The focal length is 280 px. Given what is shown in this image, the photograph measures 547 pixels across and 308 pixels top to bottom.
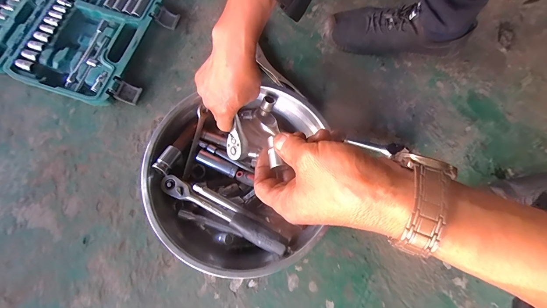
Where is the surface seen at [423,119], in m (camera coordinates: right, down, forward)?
(0.269, -0.061, 0.506)

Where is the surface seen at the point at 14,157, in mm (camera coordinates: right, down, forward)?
(-417, 5, 452)

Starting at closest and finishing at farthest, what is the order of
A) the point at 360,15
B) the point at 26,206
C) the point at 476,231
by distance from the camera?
the point at 476,231 → the point at 26,206 → the point at 360,15

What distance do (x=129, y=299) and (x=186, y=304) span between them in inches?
3.33

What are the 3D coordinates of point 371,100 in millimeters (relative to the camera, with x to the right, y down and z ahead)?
(180, -98, 515)

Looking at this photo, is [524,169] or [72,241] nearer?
[72,241]

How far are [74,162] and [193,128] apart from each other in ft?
0.703

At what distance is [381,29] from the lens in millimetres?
497

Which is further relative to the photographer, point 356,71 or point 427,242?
point 356,71

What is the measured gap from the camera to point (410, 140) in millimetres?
497

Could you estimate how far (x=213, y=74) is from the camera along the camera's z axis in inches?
14.04

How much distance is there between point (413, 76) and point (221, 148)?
0.386m

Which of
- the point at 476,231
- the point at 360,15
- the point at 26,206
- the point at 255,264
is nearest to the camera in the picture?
the point at 476,231

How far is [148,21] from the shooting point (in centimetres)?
51.0

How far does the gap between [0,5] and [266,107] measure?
1.697ft

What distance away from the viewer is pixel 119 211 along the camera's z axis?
0.443 meters

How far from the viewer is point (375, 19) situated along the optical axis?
1.648 ft

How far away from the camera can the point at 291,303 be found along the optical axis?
411mm

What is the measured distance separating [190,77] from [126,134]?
153 mm

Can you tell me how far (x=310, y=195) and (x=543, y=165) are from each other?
1.729ft

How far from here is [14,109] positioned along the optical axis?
0.470 metres

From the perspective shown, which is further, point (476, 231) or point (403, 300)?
point (403, 300)

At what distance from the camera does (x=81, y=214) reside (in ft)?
1.445
